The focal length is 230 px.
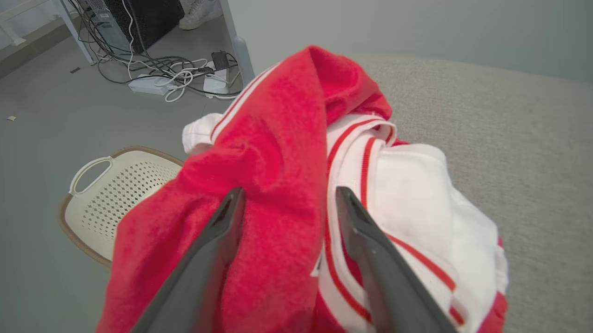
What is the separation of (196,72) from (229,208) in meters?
1.213

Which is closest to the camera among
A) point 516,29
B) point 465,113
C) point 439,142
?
point 439,142

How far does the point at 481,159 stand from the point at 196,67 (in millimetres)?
1248

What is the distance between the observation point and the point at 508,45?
1.418 ft

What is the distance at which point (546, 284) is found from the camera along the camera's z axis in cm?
11.7

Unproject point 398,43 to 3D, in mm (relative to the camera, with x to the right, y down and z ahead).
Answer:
(227, -273, 510)

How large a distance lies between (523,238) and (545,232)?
17mm

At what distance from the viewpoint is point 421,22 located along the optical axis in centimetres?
46.5

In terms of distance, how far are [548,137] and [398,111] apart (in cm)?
12.6

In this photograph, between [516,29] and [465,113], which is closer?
[465,113]

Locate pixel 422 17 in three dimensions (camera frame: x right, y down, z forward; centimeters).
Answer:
(25.3, -30.0, 45.7)

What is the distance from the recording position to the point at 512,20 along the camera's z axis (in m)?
0.403

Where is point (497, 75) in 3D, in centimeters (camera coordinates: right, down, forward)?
(23.4, -10.6, 26.0)

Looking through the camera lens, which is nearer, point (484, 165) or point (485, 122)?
point (484, 165)

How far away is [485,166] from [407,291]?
16.6cm

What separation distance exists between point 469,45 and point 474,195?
1.517ft

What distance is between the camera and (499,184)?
0.528ft

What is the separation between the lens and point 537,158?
17.2 centimetres

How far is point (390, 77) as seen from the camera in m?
0.271

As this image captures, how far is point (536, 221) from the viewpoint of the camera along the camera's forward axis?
0.140 metres

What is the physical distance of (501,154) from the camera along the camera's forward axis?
6.99 inches

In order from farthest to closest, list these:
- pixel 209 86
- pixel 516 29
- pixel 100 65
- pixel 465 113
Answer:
pixel 100 65 > pixel 209 86 > pixel 516 29 > pixel 465 113

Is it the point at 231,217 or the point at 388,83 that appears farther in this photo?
the point at 388,83
